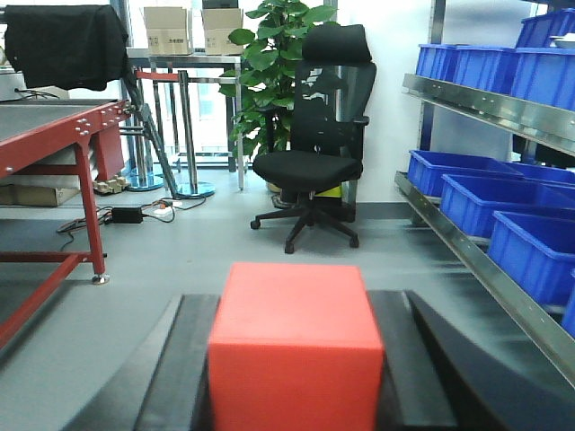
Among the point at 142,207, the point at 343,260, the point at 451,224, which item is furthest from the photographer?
the point at 142,207

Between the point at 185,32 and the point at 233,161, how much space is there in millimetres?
1158

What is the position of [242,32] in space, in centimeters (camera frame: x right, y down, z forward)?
(-30.3, -108.0, 287.6)

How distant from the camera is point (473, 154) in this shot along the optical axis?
2.609 m

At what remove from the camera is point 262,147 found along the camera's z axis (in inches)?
120.79

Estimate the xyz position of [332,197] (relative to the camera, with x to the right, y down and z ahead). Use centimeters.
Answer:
(28.0, -1.5, 281.5)

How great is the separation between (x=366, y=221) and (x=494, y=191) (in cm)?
91.9

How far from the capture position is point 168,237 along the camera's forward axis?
2526mm

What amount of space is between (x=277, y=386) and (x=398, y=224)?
8.857 feet

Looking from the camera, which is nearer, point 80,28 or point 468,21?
point 80,28

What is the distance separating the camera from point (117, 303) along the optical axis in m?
1.887

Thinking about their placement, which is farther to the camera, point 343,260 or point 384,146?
point 384,146

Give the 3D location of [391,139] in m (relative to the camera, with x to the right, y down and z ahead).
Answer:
(0.602, -0.352, 2.608)

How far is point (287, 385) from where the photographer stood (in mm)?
83

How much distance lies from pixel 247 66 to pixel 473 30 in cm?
148.7

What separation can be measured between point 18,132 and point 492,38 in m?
2.235

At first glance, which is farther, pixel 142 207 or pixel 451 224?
pixel 142 207

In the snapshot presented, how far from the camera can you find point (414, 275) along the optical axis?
2122 millimetres

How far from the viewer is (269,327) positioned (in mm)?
84

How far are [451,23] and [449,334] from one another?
2588mm

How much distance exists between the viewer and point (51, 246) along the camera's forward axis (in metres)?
2.404

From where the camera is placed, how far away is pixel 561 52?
1205 millimetres

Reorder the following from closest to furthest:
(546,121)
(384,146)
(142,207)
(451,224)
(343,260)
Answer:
(546,121), (451,224), (343,260), (384,146), (142,207)
